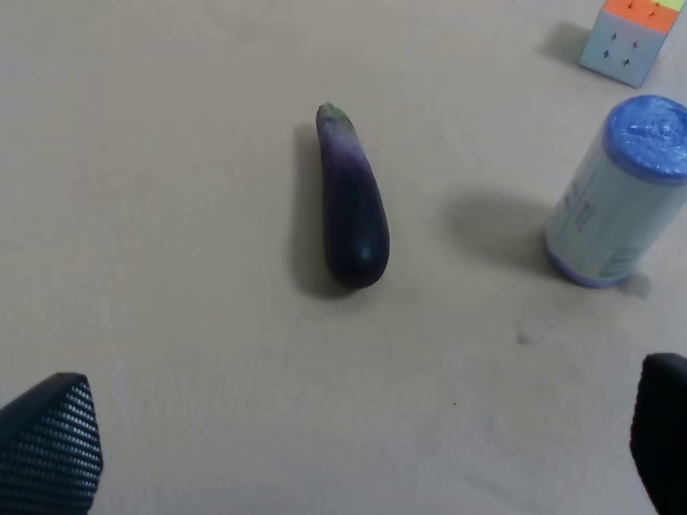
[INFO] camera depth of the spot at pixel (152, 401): 377 mm
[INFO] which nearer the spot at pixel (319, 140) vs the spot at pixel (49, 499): the spot at pixel (49, 499)
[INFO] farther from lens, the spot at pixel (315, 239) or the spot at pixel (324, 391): the spot at pixel (315, 239)
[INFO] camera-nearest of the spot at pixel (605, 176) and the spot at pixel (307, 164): the spot at pixel (605, 176)
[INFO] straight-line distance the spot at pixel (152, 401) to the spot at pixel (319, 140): 216 mm
